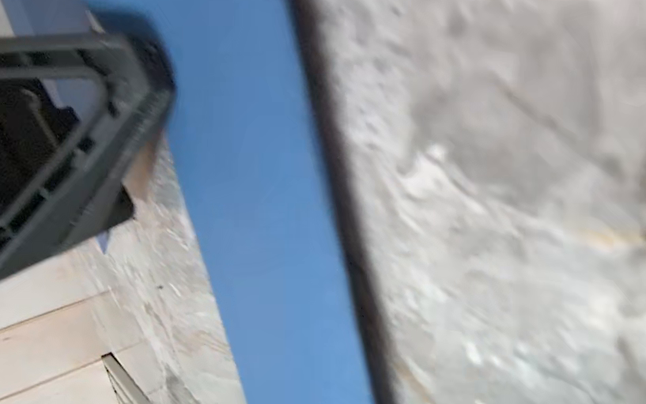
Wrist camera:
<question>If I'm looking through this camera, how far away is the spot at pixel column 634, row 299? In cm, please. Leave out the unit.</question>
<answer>5.4</answer>
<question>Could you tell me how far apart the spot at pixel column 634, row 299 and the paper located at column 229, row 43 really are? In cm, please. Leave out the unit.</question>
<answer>8.8</answer>
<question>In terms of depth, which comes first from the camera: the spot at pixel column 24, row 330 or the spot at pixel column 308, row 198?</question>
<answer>spot at pixel column 308, row 198</answer>
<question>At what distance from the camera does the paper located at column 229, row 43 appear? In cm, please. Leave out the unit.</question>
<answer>11.4</answer>
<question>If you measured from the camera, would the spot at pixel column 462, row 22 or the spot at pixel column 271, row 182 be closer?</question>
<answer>spot at pixel column 462, row 22</answer>
